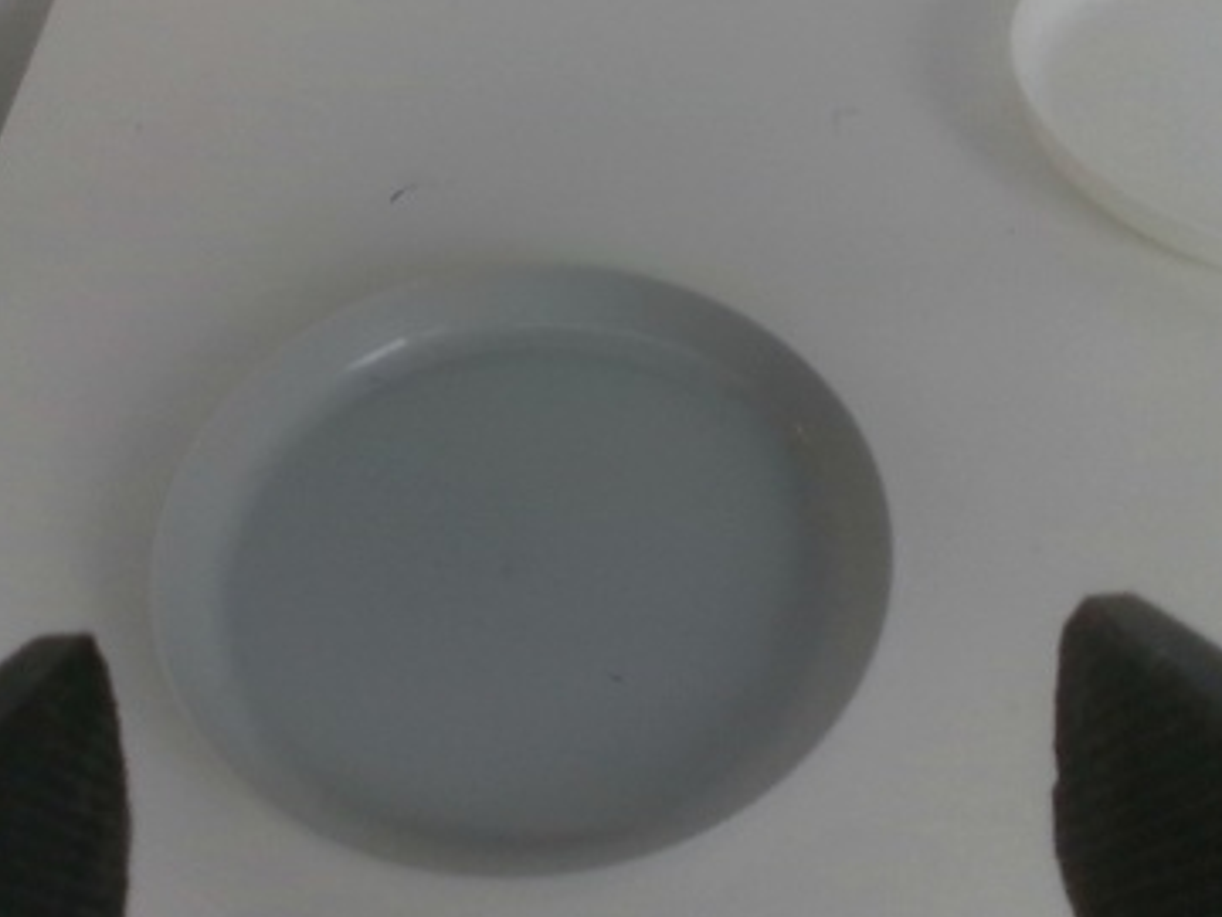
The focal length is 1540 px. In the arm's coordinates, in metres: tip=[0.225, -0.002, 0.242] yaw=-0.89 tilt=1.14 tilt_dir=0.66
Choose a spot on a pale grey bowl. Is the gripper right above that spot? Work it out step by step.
Pale grey bowl: at (524, 565)
Spot straight below the gripper: below the picture
Offset right in the picture ~ -0.009 m
Offset up in the picture ~ 0.183 m
Picture right, in the arm's axes = (cos(yaw), sin(yaw)) = (cos(-0.89), sin(-0.89)) = (0.629, -0.777)
Picture up, in the arm's axes = (-sin(yaw), cos(yaw)) = (0.777, 0.629)
Move = offset right * picture right + offset up * picture up = -0.009 * (0.629, -0.777) + 0.183 * (0.777, 0.629) = (0.137, 0.122) m
Goal = tip + move = (0.225, -0.002) + (0.137, 0.122) = (0.362, 0.120) m
Distance to move = sqrt(0.137**2 + 0.122**2) = 0.183 m
Lined up (within 0.02 m)? 0.183 >= 0.02, so no
